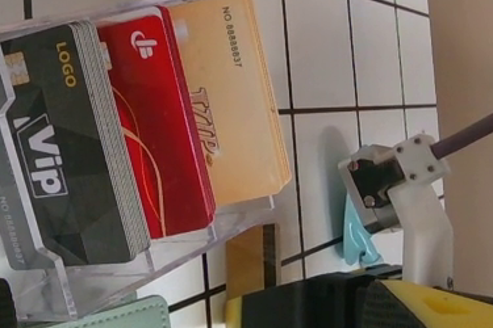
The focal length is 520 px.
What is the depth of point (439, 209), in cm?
24.0
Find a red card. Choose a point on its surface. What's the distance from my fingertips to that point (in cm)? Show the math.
Where the fingertips would meet: pixel (189, 303), depth ≈ 9.4 cm
Red card: pixel (147, 72), depth ≈ 19.7 cm
Ahead = object depth − fingertip depth = 19.7 − 9.4 = 10.3 cm
Right of the fingertips ≈ -1.4 cm
Down from the fingertips ≈ -5.0 cm
Total distance = √(ahead² + right² + down²) = √(10.3² + (-1.4)² + (-5.0)²) = 11.5 cm
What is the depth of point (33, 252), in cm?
19.4
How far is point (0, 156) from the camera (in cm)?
18.9
